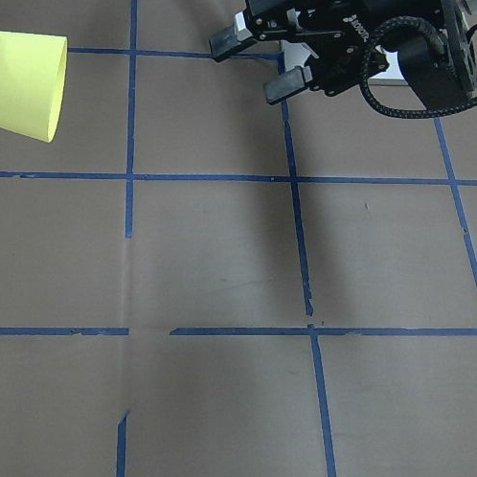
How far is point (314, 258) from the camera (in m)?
0.92
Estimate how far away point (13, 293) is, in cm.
87.2
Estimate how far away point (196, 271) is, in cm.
90.2
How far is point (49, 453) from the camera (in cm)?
77.3
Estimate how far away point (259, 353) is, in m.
0.84
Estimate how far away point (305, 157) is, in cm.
100.1
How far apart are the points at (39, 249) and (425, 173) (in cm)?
57.3
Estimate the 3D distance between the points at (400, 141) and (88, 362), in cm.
58.2
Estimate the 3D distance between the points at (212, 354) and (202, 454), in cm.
12.2
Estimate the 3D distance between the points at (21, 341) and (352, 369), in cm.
41.8
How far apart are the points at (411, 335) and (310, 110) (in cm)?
38.2
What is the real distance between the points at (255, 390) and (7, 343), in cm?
31.5
